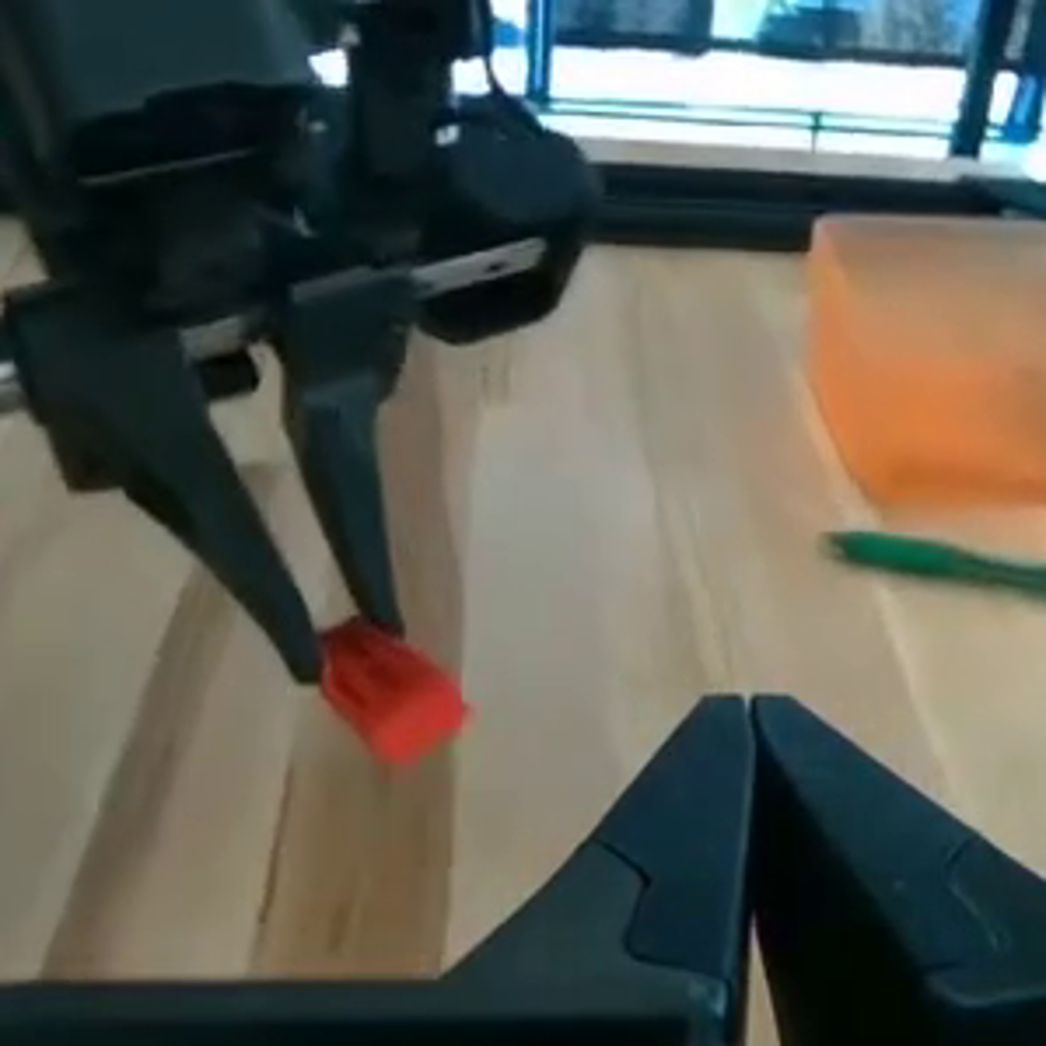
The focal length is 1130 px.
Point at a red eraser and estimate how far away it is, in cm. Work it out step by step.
Position in the image: (393, 690)
Edges: (351, 724), (420, 655)
Span in the image = √((420 − 351)² + (724 − 655)²) = 98 px
Physical span ≈ 1.9 cm
Distance = focal length × physical span / span in the image = 1130 × 1.9 / 98 = 21.9 cm
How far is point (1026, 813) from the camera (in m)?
0.31
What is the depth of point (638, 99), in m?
3.47
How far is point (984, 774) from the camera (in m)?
0.32
